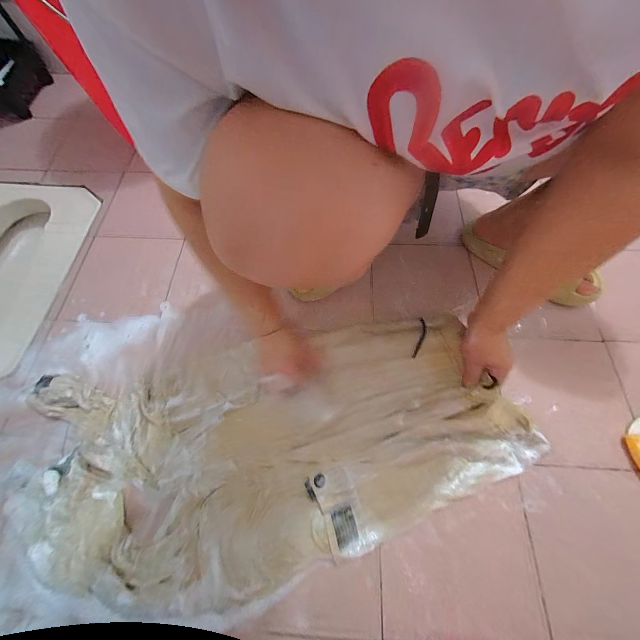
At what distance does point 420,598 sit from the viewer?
1.124 ft

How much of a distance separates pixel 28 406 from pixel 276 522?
0.45 metres

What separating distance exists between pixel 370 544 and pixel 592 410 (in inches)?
15.81

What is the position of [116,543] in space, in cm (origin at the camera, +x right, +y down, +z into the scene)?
(-27.0, 29.7, 35.8)

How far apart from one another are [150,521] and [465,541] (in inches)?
17.14

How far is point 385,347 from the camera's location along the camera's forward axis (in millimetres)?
456

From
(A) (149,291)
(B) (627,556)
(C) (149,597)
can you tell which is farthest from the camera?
(A) (149,291)

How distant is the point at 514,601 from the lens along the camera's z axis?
34.2cm

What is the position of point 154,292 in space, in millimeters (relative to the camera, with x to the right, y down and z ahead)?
(-331, -56, 539)

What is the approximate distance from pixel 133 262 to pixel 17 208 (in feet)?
1.34

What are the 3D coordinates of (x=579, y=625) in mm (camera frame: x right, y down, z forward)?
(317, 373, 329)

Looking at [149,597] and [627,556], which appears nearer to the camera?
[149,597]

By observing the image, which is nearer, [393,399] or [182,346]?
[393,399]

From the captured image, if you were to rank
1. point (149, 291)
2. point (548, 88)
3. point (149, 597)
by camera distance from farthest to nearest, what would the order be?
1. point (149, 291)
2. point (149, 597)
3. point (548, 88)

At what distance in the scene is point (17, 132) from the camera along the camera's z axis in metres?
0.77

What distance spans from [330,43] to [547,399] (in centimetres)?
54.1

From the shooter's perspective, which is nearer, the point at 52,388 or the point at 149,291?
the point at 52,388

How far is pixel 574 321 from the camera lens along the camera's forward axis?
489mm

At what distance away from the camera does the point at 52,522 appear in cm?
36.8

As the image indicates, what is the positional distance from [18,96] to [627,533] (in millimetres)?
1532

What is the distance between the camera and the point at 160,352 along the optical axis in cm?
48.6

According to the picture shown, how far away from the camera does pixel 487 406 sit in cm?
40.0

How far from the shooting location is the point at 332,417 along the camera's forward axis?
0.42 metres
